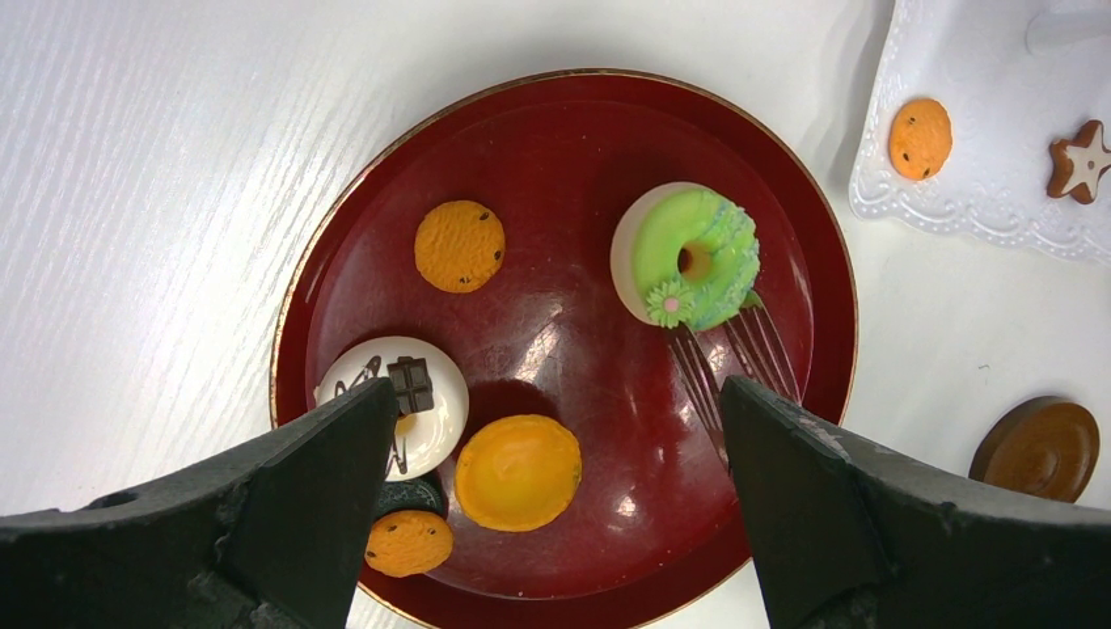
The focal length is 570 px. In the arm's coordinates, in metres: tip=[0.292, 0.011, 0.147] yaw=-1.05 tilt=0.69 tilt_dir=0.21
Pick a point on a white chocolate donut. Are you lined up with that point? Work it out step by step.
White chocolate donut: pixel (423, 385)
Going straight down, the gripper lands at: (491, 294)
Error right in the picture ≈ -0.035 m
Error up in the picture ≈ -0.033 m
Picture right, in the arm's axes = (cos(yaw), sin(yaw)) = (cos(-1.05), sin(-1.05)) = (0.498, -0.867)
Picture up, in the arm's axes = (-sin(yaw), cos(yaw)) = (0.867, 0.498)
Move = error right × picture right + error up × picture up = -0.035 × (0.498, -0.867) + (-0.033) × (0.867, 0.498) = (-0.046, 0.014) m
New position = tip + move = (0.292, 0.011) + (-0.046, 0.014) = (0.246, 0.025) m
Distance to move = √((-0.046)² + 0.014²) = 0.048 m
Lined up (within 0.02 m)? 0.048 ≥ 0.02, so no
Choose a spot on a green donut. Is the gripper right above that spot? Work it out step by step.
Green donut: pixel (688, 256)
Going straight down, the gripper lands at: (491, 294)
Error right in the picture ≈ 0.087 m
Error up in the picture ≈ 0.019 m
Picture right, in the arm's axes = (cos(yaw), sin(yaw)) = (cos(-1.05), sin(-1.05)) = (0.498, -0.867)
Picture up, in the arm's axes = (-sin(yaw), cos(yaw)) = (0.867, 0.498)
Move = error right × picture right + error up × picture up = 0.087 × (0.498, -0.867) + 0.019 × (0.867, 0.498) = (0.060, -0.066) m
New position = tip + move = (0.292, 0.011) + (0.060, -0.066) = (0.352, -0.055) m
Distance to move = √(0.060² + (-0.066)²) = 0.089 m
Lined up (within 0.02 m)? 0.089 ≥ 0.02, so no
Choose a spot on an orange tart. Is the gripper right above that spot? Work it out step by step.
Orange tart: pixel (518, 473)
Going straight down, the gripper lands at: (491, 294)
Error right in the picture ≈ 0.006 m
Error up in the picture ≈ -0.084 m
Picture right, in the arm's axes = (cos(yaw), sin(yaw)) = (cos(-1.05), sin(-1.05)) = (0.498, -0.867)
Picture up, in the arm's axes = (-sin(yaw), cos(yaw)) = (0.867, 0.498)
Move = error right × picture right + error up × picture up = 0.006 × (0.498, -0.867) + (-0.084) × (0.867, 0.498) = (-0.070, -0.047) m
New position = tip + move = (0.292, 0.011) + (-0.070, -0.047) = (0.222, -0.036) m
Distance to move = √((-0.070)² + (-0.047)²) = 0.084 m
Lined up (within 0.02 m)? 0.084 ≥ 0.02, so no
